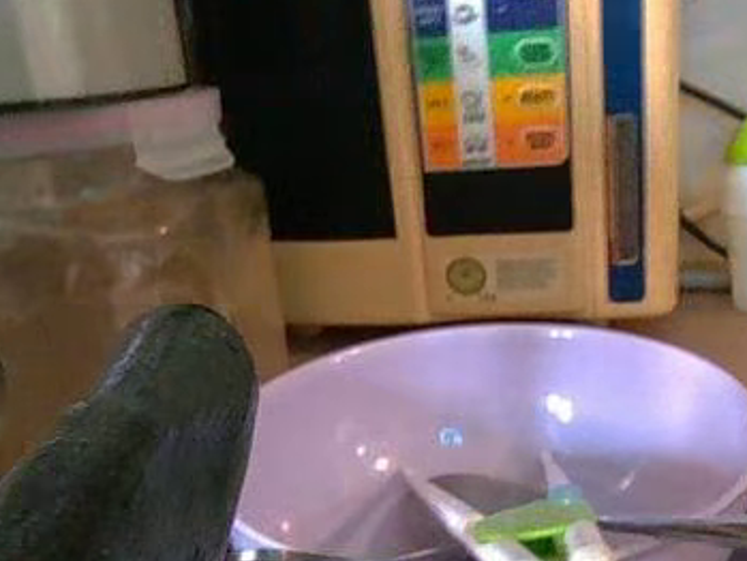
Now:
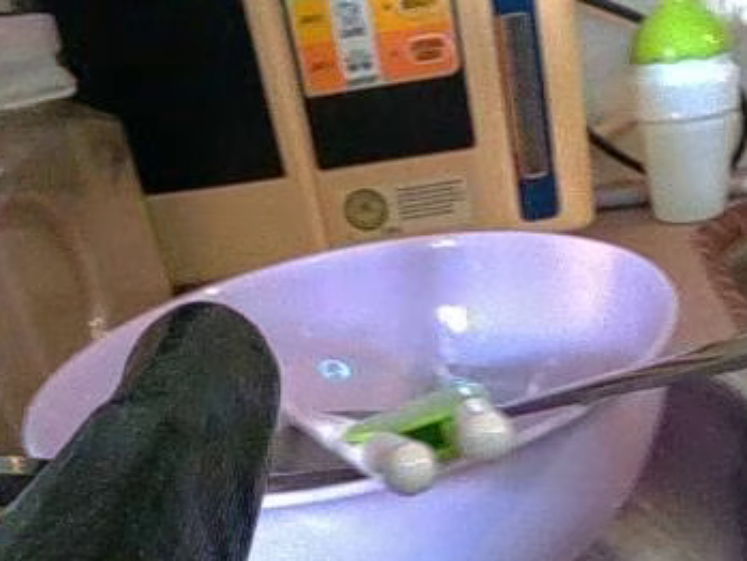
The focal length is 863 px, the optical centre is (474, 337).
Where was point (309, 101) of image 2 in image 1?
[426, 175]
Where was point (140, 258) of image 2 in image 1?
[265, 305]
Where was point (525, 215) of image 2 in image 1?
[613, 296]
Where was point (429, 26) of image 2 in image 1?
[543, 119]
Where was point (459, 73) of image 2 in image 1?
[566, 164]
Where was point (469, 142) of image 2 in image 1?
[568, 226]
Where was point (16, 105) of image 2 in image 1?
[186, 176]
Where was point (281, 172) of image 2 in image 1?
[393, 234]
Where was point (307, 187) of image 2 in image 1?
[414, 250]
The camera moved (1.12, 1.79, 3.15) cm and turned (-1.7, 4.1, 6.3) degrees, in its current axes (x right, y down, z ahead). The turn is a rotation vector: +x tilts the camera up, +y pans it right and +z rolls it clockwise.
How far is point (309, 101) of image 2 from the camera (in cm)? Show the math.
Same point in image 1: (426, 175)
Lens distortion: small
With the camera's turn undone = (426, 175) rotated by (1.7, -4.1, -6.3) degrees = (344, 157)
Parallax in y = 157 - 101 = 56 px
Pixels from centre = 157 - 337 = -180 px
Depth = (focal length * move down - pixels from centre * move ahead) / parallax = (863 * 1.79 - (-180) * 3.15) / 56 = (1544.77 - (-567)) / 56 = 2111.77 / 56 = 37.7 cm
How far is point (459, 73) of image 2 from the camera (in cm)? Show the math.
Same point in image 1: (566, 164)
Lens distortion: small
With the camera's turn undone = (566, 164) rotated by (1.7, -4.1, -6.3) degrees = (483, 132)
Parallax in y = 132 - 73 = 59 px
Pixels from centre = 132 - 337 = -205 px
Depth = (focal length * move down - pixels from centre * move ahead) / parallax = (863 * 1.79 - (-205) * 3.15) / 59 = (1544.77 - (-645.75)) / 59 = 2190.52 / 59 = 37.1 cm
